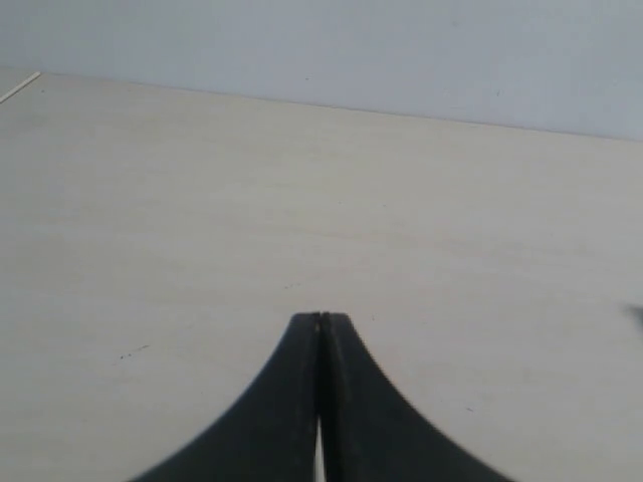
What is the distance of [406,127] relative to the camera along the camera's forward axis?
637mm

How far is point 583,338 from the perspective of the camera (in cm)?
36.9

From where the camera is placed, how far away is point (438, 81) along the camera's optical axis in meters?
0.624

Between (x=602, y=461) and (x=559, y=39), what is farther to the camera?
(x=559, y=39)

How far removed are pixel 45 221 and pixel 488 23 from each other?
1.659 ft

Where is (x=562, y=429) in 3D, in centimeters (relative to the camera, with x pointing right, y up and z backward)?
(14.9, -12.9, -30.7)

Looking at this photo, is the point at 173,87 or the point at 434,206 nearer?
the point at 434,206

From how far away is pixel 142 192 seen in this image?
468 mm

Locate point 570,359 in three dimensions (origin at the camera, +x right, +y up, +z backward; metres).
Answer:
(0.176, -0.099, -0.352)

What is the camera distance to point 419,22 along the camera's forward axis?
1.895 ft

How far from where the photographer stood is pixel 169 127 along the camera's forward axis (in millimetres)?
578

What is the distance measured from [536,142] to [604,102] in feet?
0.319

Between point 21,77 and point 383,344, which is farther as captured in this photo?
point 21,77

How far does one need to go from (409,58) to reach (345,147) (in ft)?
0.462

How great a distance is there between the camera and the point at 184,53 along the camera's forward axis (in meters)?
0.626

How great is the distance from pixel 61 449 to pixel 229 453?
260 mm

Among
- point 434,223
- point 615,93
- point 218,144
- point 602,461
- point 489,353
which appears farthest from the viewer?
point 615,93

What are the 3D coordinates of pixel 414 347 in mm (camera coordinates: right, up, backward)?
(66, -90, -346)

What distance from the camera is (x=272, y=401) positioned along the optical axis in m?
0.078

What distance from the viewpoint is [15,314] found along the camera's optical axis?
1.112 ft

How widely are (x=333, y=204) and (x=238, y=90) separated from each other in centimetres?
26.2

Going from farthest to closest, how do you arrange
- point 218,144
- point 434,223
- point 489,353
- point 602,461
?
point 218,144 → point 434,223 → point 489,353 → point 602,461

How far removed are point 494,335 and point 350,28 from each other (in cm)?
39.5
